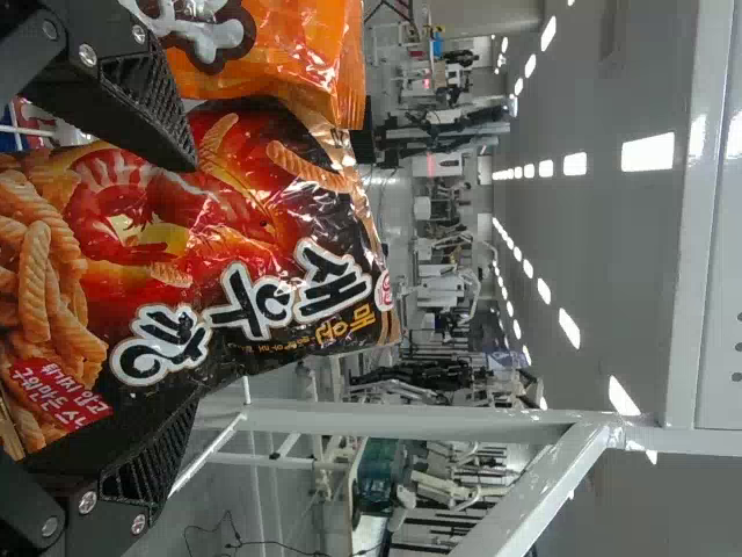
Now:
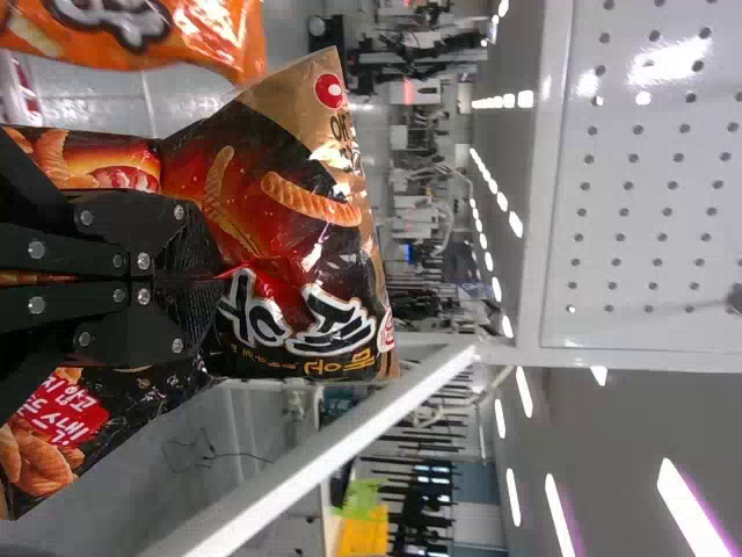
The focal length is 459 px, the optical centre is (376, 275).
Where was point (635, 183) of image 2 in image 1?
out of view
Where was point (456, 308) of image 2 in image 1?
[489, 378]
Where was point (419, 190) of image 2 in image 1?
[443, 259]
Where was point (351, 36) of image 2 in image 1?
[377, 115]
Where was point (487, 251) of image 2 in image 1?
[514, 318]
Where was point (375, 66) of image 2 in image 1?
[400, 141]
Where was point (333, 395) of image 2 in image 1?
[367, 474]
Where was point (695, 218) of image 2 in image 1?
out of view
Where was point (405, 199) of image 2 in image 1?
[429, 267]
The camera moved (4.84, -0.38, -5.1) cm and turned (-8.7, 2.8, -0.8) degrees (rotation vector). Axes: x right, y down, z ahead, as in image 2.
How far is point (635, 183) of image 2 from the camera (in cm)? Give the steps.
In image 1: out of view, so can't triangulate
Estimated depth ≈ 27.3 cm
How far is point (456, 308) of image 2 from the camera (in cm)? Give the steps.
In image 1: (489, 378)
Lens distortion: small
Corrected for the turn = (489, 378) rotated by (8.7, -2.8, 0.8) degrees = (462, 307)
Disparity in x = 462 − 456 = 6 px, too small to triangulate
Estimated depth ≈ 389.4 cm
